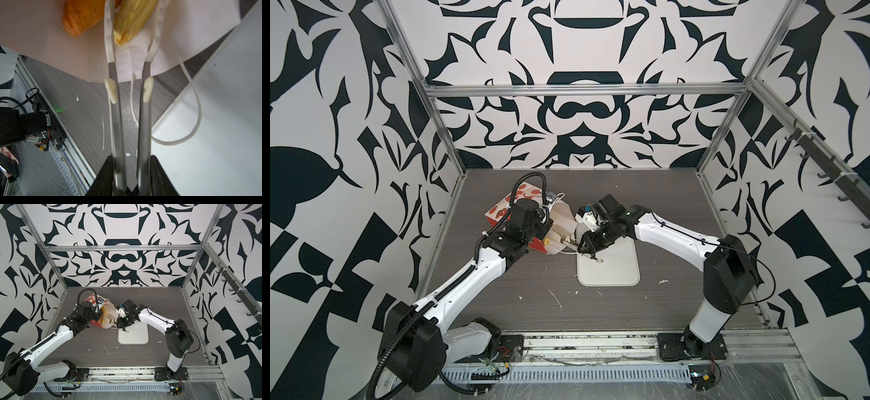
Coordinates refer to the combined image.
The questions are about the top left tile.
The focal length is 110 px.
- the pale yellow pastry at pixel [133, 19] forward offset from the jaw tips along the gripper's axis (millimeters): 121
